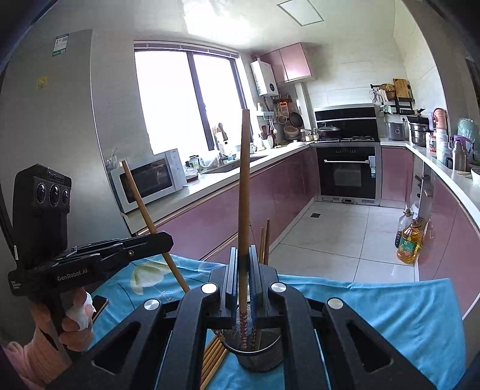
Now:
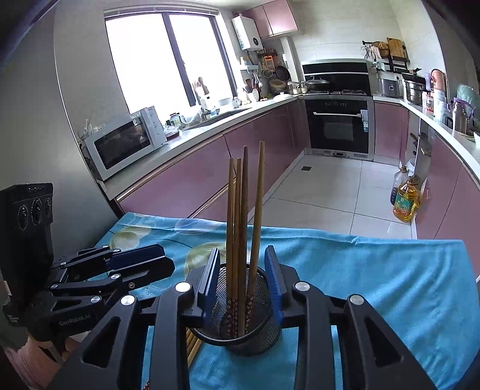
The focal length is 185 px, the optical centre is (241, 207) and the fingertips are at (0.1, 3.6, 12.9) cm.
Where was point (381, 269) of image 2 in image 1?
[370, 307]
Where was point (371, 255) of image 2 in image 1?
[363, 297]
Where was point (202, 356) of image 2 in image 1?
[221, 372]
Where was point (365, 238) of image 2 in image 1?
[358, 284]
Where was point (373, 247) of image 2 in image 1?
[365, 291]
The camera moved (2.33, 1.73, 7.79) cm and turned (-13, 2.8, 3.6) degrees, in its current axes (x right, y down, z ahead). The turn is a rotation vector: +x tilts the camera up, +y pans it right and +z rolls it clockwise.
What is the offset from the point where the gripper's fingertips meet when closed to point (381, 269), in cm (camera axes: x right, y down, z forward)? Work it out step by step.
In image 1: (370, 307)
Lens distortion: too large to triangulate
Depth by eye ≈ 20.6 cm
Right of the camera ≈ 21.1 cm
Down from the camera ≈ 9.3 cm
From the fingertips = (right, down, depth) - fingertips = (21.1, 9.3, 20.6) - (0.1, 3.6, 12.9) = (21.0, 5.7, 7.7) cm
If I closed now, would that point be between the fingertips? no
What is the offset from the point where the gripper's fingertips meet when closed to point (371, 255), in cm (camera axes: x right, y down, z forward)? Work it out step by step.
In image 1: (363, 297)
Lens distortion: too large to triangulate
Depth by eye ≈ 23.1 cm
Right of the camera ≈ 20.7 cm
Down from the camera ≈ 7.6 cm
From the fingertips = (right, down, depth) - fingertips = (20.7, 7.6, 23.1) - (0.1, 3.6, 12.9) = (20.6, 4.0, 10.2) cm
If I closed now, would that point be between the fingertips? no
